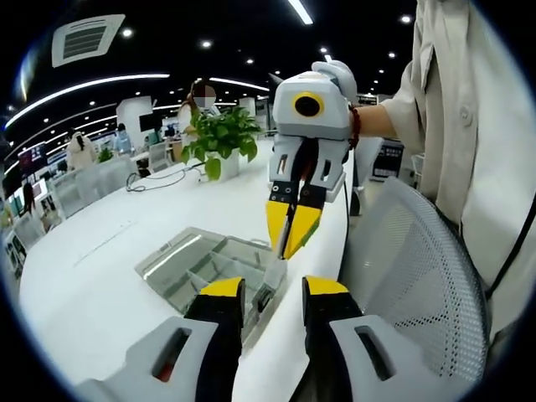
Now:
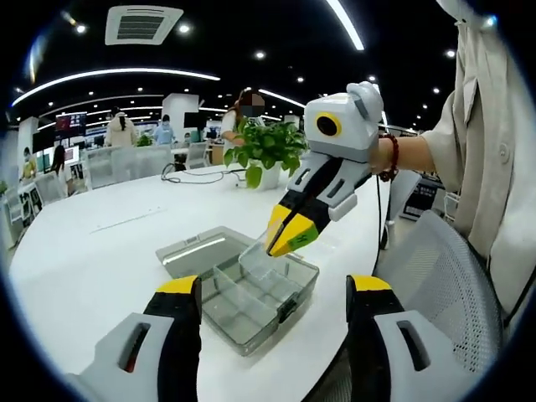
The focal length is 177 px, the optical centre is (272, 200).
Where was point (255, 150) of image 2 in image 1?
[210, 142]
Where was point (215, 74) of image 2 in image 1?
[164, 71]
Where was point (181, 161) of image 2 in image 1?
[144, 166]
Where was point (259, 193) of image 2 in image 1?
[222, 184]
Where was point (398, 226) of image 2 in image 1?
[368, 189]
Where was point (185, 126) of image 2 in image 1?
[142, 129]
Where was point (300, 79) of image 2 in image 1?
[250, 61]
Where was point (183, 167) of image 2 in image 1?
[147, 172]
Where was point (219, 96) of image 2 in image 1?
[171, 92]
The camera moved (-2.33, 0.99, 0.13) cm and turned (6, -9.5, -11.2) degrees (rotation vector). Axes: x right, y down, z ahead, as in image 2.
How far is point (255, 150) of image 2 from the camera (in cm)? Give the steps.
Same point in image 1: (210, 142)
Lens distortion: too large to triangulate
Estimated depth ≈ 68.9 cm
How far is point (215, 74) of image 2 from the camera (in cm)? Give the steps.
Same point in image 1: (164, 71)
Lens distortion: too large to triangulate
Estimated depth ≈ 356.3 cm
